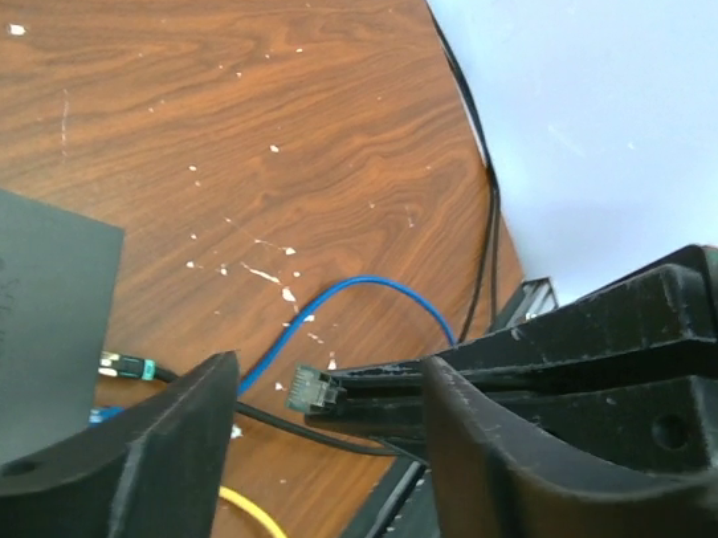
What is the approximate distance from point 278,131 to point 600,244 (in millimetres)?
521

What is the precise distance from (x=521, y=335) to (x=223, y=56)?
33.1cm

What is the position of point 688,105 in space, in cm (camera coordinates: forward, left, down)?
(61.4, -39.2, -19.5)

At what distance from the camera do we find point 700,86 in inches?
23.65

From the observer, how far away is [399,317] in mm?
497

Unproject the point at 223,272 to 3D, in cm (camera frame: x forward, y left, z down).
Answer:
(35.4, 9.3, 0.2)

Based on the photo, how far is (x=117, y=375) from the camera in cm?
27.5

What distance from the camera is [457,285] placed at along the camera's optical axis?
0.595 metres

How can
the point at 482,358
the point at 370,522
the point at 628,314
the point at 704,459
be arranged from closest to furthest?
the point at 704,459
the point at 628,314
the point at 482,358
the point at 370,522

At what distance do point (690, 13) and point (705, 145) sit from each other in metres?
0.149

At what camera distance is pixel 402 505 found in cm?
45.1

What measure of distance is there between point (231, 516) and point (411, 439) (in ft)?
0.650

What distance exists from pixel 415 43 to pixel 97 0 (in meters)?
0.397

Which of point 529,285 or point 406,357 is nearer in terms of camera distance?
point 406,357

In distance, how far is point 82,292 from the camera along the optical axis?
0.848 feet

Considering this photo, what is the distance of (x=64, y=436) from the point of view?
239 mm

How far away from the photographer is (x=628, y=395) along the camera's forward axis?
0.428 ft

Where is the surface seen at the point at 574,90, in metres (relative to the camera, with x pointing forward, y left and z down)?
(0.673, -0.280, -0.232)

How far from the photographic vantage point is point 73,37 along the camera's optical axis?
0.305 meters

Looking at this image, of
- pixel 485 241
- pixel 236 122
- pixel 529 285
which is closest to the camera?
pixel 236 122

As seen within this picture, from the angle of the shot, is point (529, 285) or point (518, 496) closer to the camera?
point (518, 496)

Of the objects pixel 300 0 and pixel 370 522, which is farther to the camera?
pixel 300 0

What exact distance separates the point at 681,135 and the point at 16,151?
686mm
